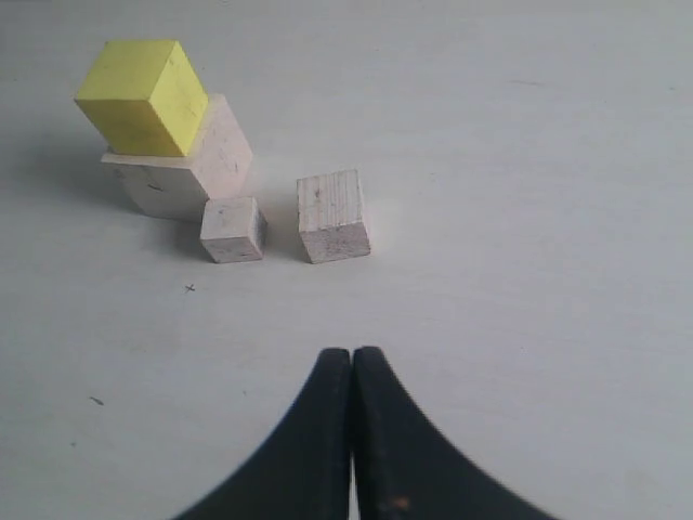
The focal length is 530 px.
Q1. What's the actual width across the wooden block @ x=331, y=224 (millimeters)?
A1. Around 48 mm, I'd say.

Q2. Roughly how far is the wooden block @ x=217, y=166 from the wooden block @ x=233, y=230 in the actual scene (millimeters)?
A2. Approximately 61 mm.

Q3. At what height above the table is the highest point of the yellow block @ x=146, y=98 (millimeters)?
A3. It reaches 142 mm.

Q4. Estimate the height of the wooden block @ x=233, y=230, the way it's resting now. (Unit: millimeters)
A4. It's 39 mm tall.

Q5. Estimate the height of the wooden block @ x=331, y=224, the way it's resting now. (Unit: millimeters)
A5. It stands 49 mm high.

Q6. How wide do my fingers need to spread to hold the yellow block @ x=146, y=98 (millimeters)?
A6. Around 94 mm across.

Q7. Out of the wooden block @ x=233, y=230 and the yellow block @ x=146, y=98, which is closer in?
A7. The yellow block sits closer.

